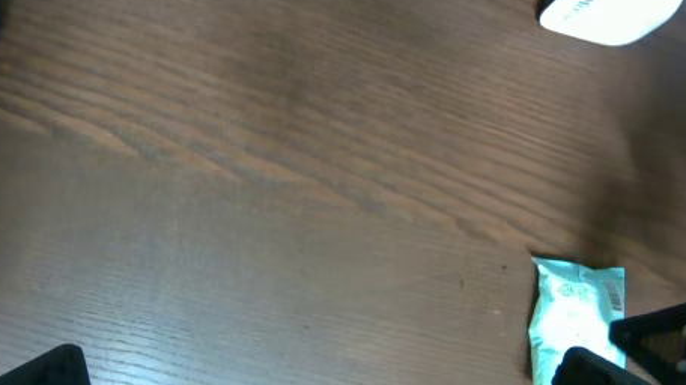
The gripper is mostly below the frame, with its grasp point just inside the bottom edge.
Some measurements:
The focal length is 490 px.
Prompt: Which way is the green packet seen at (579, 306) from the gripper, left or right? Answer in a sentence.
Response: For the green packet seen at (579, 306), it's right.

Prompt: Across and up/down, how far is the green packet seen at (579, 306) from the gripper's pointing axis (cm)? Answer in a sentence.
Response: It's 21.2 centimeters right and 17.7 centimeters down.

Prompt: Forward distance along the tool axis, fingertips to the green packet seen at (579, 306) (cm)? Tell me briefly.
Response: Roughly 24.5 centimeters ahead of the tips.

